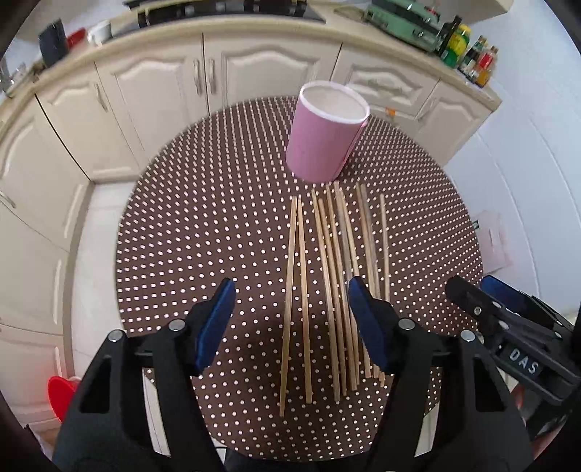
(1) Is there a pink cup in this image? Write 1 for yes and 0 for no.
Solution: 1
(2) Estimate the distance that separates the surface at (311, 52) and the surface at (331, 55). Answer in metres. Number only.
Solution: 0.064
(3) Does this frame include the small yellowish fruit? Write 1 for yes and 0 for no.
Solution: 0
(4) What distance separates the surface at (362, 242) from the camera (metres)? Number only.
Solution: 0.264
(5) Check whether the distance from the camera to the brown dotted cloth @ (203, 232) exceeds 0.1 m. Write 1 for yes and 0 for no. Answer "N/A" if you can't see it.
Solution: 1
